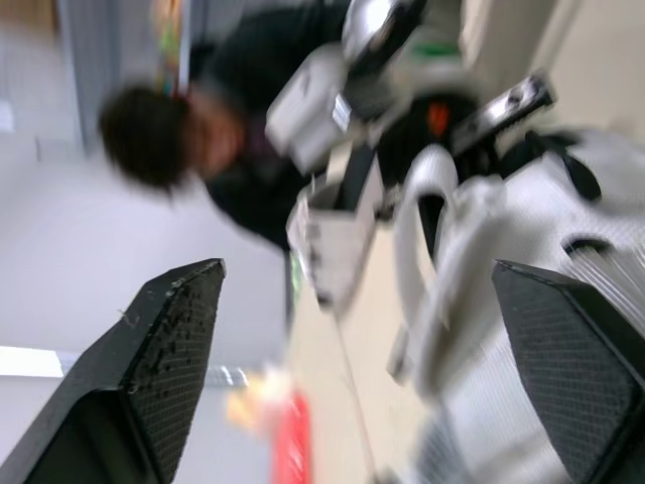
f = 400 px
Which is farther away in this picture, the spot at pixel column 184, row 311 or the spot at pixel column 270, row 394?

the spot at pixel column 270, row 394

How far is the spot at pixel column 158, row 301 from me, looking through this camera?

around 2.8 inches

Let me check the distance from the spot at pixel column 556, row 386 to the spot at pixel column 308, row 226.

around 14.4 inches

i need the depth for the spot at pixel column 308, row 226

around 17.0 inches

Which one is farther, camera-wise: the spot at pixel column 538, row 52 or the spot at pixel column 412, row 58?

the spot at pixel column 538, row 52

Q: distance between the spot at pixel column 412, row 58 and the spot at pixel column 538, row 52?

around 4.8 inches

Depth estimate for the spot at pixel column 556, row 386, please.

around 3.0 inches

